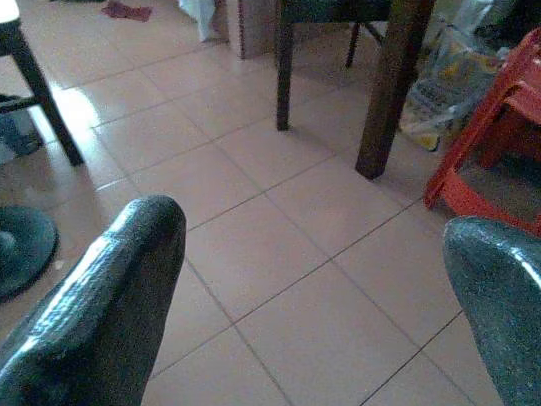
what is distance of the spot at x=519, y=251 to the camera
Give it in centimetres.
approx. 7.3 centimetres
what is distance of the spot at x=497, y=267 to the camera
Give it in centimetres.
approx. 7.7 centimetres
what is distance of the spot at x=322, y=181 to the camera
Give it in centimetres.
approx. 113.0 centimetres
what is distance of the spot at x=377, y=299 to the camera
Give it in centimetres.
approx. 89.4 centimetres
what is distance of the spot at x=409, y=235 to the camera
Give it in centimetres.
approx. 100.4 centimetres
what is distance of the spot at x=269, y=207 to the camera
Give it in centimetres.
approx. 106.5 centimetres
